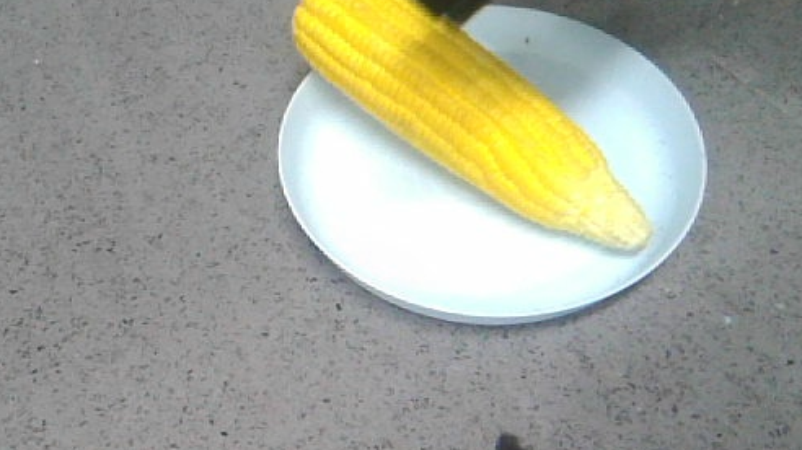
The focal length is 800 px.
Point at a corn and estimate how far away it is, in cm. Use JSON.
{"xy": [396, 57], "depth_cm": 33.3}
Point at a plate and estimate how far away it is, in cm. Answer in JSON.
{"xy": [414, 233], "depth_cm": 34.6}
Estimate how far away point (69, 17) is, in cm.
44.7
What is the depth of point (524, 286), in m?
0.329
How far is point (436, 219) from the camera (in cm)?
35.0
